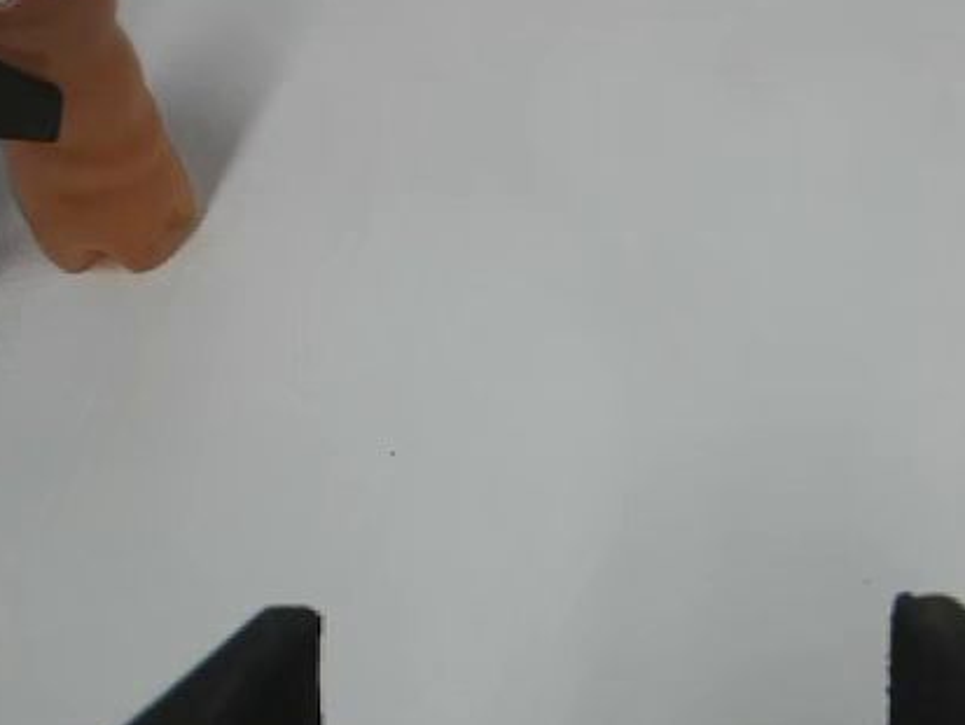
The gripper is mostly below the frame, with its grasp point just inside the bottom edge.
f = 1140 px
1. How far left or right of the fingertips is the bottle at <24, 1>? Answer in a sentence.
Centering the tool tip on the bottle at <24, 1> calls for a sideways translation of 16.1 cm left.
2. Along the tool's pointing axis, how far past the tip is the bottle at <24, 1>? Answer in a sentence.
Measured along the approach axis, the fingertips are short of the bottle at <24, 1> by 25.5 cm.
